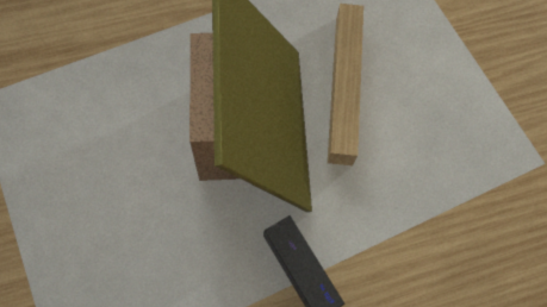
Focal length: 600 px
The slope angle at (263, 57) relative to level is 62°.
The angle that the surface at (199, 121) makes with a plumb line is 90°.
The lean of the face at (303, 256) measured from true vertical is 90°.
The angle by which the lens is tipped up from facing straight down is 20°.
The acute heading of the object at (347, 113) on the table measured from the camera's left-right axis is 84°.
